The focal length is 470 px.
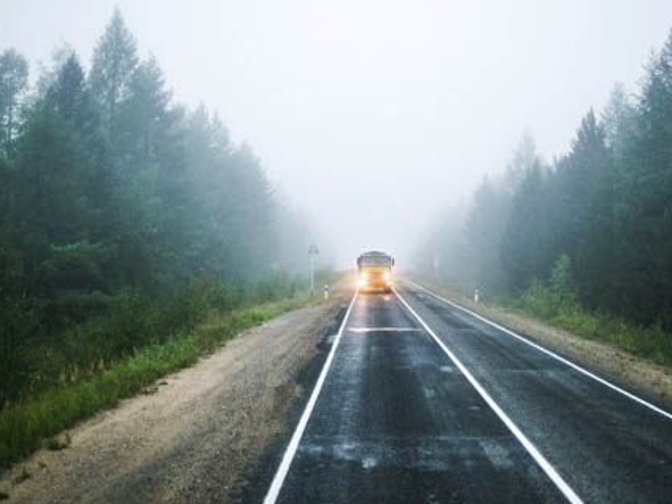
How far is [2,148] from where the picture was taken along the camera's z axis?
22489 millimetres

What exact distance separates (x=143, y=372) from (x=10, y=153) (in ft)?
53.3

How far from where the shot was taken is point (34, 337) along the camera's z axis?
43.3 feet

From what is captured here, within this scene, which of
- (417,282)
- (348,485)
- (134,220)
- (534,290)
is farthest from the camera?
(417,282)

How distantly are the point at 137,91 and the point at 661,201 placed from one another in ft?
98.7

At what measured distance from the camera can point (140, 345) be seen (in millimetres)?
14222

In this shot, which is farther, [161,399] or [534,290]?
[534,290]

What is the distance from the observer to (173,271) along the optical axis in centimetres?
2902

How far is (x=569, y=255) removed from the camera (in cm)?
2780

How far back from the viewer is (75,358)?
12.2 metres

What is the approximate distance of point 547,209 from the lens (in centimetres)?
3563

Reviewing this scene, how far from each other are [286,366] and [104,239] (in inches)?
525

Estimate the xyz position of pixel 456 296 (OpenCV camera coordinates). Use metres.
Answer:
(9.53, 3.49, 36.29)

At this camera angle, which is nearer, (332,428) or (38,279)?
(332,428)

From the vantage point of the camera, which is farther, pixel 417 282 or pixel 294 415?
pixel 417 282

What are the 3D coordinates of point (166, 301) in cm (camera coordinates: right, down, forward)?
(-686, 204, 2005)

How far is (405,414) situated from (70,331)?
517 inches

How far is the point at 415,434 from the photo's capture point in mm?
7490

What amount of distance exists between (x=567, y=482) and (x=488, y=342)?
1017 cm

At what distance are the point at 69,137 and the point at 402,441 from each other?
18.8 m

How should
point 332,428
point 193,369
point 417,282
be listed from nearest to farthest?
point 332,428, point 193,369, point 417,282

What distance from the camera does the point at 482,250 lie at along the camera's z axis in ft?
192

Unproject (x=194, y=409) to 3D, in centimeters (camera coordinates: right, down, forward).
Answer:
(-255, 290, 891)
